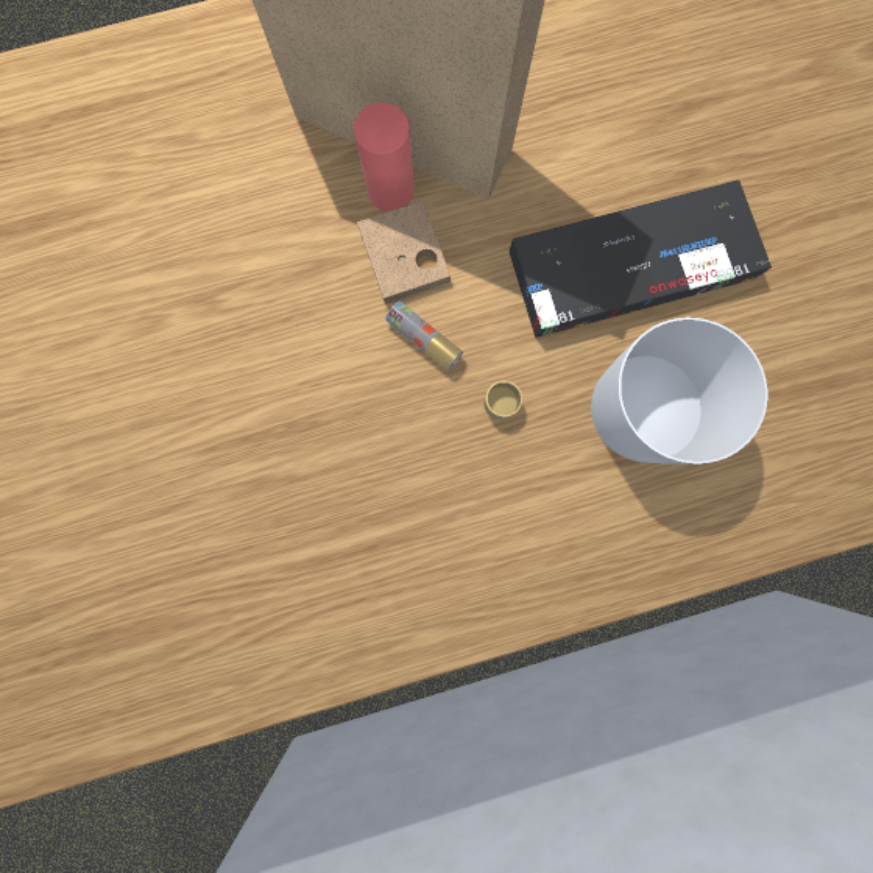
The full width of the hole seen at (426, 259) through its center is 19 mm.
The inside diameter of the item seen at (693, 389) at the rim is 101 mm.
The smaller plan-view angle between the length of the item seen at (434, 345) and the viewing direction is 50 deg.
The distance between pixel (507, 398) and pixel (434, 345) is 77 mm.
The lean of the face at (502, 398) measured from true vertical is 89 deg.
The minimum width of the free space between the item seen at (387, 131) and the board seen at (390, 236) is 5 mm.
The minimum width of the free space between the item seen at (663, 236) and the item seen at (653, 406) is 37 mm.
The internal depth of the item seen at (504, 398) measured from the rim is 16 mm.
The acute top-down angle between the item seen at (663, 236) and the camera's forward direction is 75 deg.
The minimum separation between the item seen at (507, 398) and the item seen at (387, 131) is 184 mm.
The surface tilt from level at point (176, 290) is 0 deg.
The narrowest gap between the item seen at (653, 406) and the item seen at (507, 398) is 61 mm.
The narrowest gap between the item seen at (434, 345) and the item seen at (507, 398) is 36 mm.
